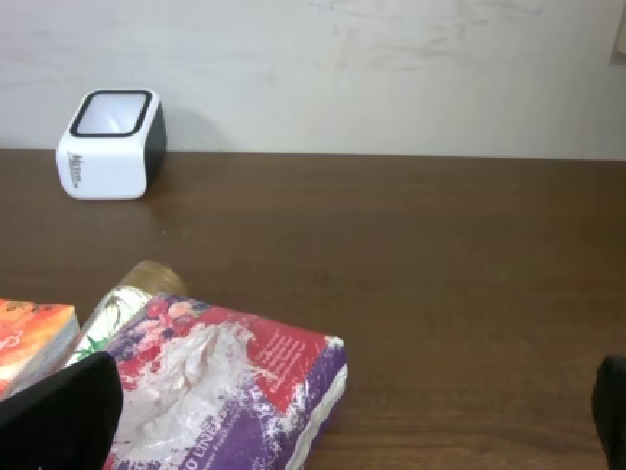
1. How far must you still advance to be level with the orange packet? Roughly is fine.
119 millimeters
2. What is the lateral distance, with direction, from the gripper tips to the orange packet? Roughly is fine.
left: 179 millimeters
